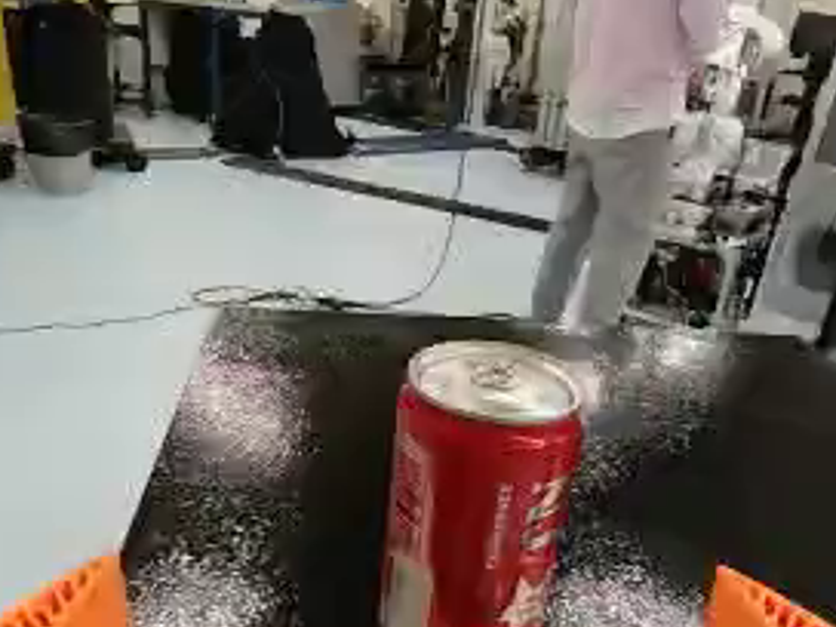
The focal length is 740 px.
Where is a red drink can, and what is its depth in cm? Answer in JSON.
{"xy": [477, 520], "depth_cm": 23.0}
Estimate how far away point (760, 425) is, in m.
0.465
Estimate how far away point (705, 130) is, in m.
2.592
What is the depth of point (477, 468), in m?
0.223
